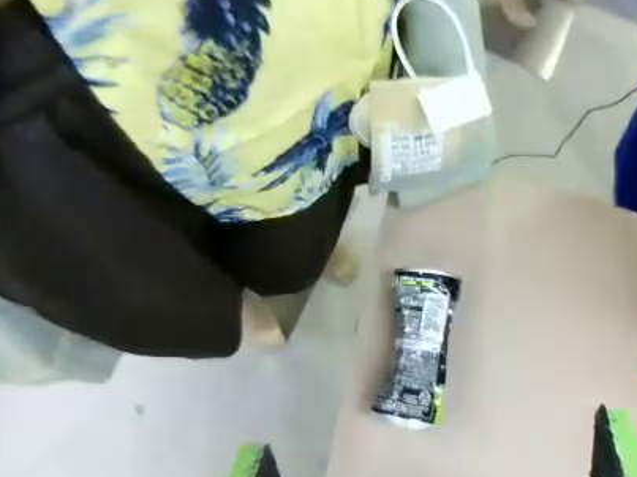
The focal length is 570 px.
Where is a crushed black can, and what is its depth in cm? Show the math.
Location: (411, 398)
Edge pixels: (406, 425), (427, 270)
Size in the image = √((427 - 406)² + (425 - 270)²) = 156 px
Physical size ≈ 10.7 cm
Distance = focal length × physical size / size in the image = 570 × 10.7 / 156 = 39.1 cm
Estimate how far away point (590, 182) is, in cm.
140.7
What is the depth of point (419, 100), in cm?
31.4
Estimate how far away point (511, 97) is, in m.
1.44
